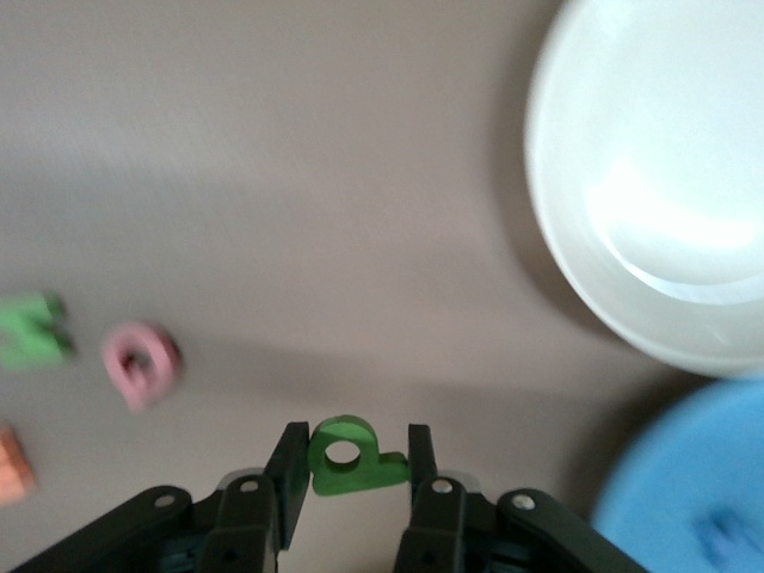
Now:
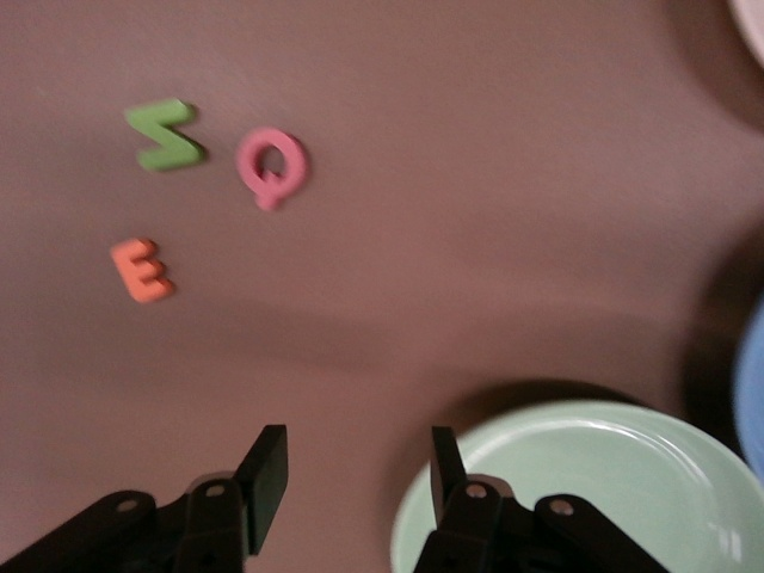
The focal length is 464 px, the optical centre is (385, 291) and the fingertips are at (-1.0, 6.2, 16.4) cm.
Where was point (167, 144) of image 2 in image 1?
[30, 335]
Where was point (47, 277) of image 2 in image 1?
out of view
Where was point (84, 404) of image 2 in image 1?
out of view
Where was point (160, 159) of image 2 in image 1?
[23, 352]
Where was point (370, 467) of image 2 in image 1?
out of view
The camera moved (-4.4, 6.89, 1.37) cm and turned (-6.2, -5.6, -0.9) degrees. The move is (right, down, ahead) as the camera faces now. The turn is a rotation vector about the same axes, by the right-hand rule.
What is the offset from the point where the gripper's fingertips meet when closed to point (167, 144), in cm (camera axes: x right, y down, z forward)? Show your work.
In image 1: (30, 335)
Lens distortion: small
Without the rotation = (30, 335) rotated by (6.2, 5.6, 0.9) degrees = (98, 279)
Parallax in y = 279 - 144 = 135 px
Pixels from centre = 279 - 291 = -12 px
Depth = (focal length × move down - pixels from centre × move ahead) / parallax = (464 × 6.89 - (-12) × 1.37) / 135 = (3196.96 - (-16.44)) / 135 = 3213.4 / 135 = 23.8 cm
Right of the camera ≈ -11.4 cm
Down from the camera ≈ -7.7 cm
From the fingertips = (right, down, depth) - fingertips = (-11.4, -7.7, 23.8) - (-1.0, 6.2, 16.4) = (-10.4, -13.9, 7.4) cm
Between the fingers? no
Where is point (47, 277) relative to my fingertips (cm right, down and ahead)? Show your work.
In image 1: out of view, so can't triangulate
Depth ≈ 26.7 cm
Right of the camera ≈ -19.7 cm
Down from the camera ≈ -0.8 cm
From the fingertips = (right, down, depth) - fingertips = (-19.7, -0.8, 26.7) - (-1.0, 6.2, 16.4) = (-18.7, -7.0, 10.3) cm
Between the fingers? no
